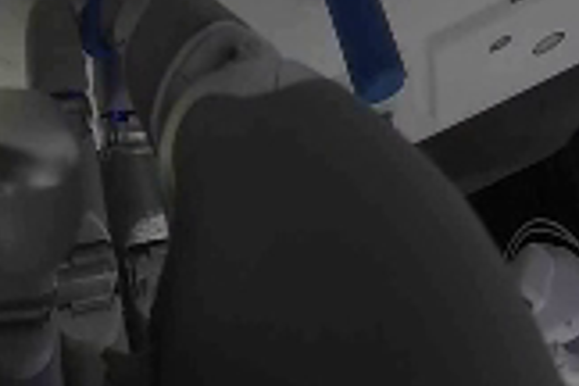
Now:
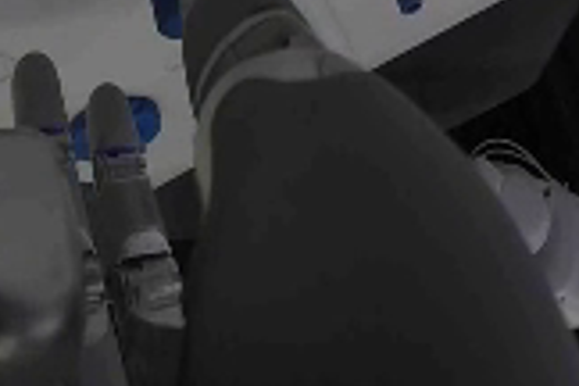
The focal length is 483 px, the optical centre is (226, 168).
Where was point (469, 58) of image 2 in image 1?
[518, 123]
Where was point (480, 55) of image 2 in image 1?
[528, 120]
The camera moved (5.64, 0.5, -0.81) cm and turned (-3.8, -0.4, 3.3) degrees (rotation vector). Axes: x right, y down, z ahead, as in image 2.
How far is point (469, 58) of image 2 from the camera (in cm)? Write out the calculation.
Match in image 1: (518, 123)
Lens distortion: too large to triangulate
Estimated depth ~ 45.0 cm
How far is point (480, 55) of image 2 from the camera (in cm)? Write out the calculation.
Match in image 1: (528, 120)
Lens distortion: too large to triangulate
Estimated depth ~ 45.3 cm
